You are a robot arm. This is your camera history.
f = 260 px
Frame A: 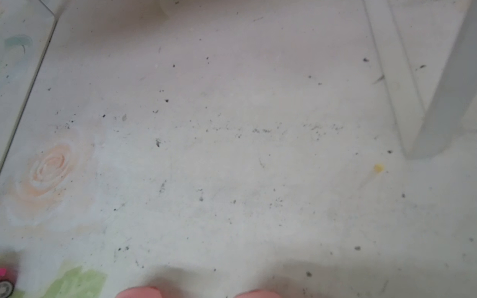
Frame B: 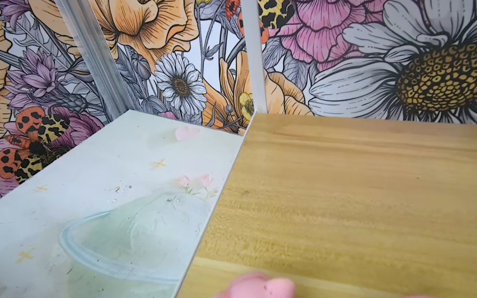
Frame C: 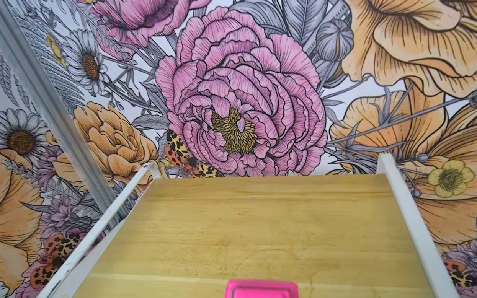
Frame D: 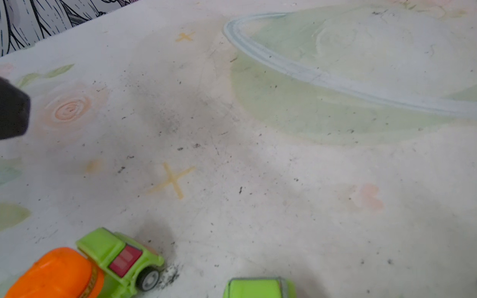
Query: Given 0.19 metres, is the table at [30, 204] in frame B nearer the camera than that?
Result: Nope
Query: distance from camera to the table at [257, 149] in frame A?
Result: 0.14 metres
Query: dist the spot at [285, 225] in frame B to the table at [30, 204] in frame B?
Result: 0.47 metres
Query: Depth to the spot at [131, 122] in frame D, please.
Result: 0.22 metres
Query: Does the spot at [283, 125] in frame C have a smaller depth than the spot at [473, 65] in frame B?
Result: Nope
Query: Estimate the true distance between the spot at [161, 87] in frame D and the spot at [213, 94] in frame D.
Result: 0.05 metres
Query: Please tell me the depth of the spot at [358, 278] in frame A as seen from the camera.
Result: 0.09 metres
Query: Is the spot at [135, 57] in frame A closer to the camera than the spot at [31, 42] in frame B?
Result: Yep
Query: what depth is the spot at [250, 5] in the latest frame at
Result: 0.33 metres
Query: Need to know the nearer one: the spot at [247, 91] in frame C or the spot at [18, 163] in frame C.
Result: The spot at [247, 91] in frame C
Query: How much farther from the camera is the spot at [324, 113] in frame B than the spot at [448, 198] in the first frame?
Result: 0.33 metres
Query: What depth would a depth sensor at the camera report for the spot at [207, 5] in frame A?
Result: 0.22 metres
